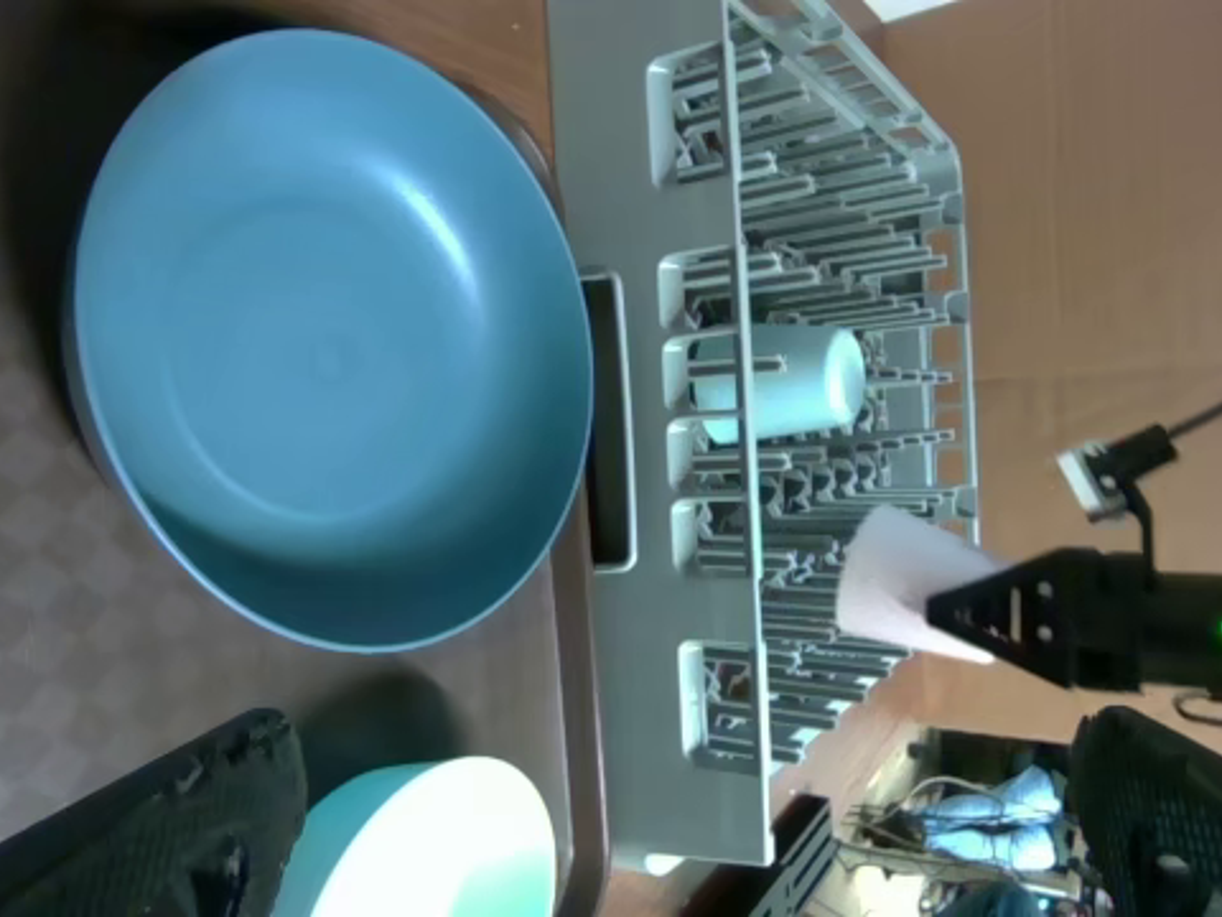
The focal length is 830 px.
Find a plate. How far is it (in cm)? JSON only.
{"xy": [322, 357], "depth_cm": 30.4}
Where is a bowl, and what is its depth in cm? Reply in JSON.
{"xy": [436, 841], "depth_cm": 30.2}
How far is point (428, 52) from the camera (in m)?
0.359
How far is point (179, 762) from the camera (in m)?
0.079
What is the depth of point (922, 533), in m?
0.463
